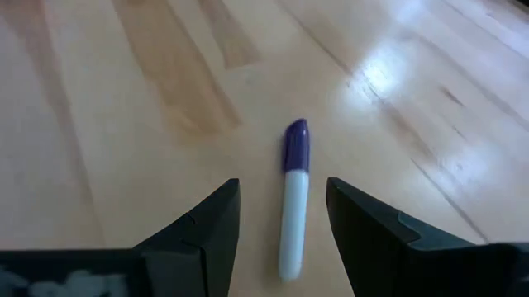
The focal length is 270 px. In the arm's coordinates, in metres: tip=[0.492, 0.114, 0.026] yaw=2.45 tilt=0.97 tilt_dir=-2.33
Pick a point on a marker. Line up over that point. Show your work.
Marker: pixel (291, 205)
Going straight down, the gripper lands at: (276, 222)
Error right in the image ≈ 0.007 m
Error up in the image ≈ 0.007 m
Image right, in the arm's axes = (cos(yaw), sin(yaw)) = (cos(2.45), sin(2.45)) = (-0.770, 0.638)
Image up, in the arm's axes = (-sin(yaw), cos(yaw)) = (-0.638, -0.770)
Move = error right × image right + error up × image up = 0.007 × (-0.770, 0.638) + 0.007 × (-0.638, -0.770) = (-0.010, -0.001) m
Goal = tip + move = (0.492, 0.114) + (-0.010, -0.001) = (0.482, 0.113) m
Length of the move = √((-0.010)² + (-0.001)²) = 0.010 m
Lined up to begin with (within 0.02 m)? 0.010 < 0.02, so yes
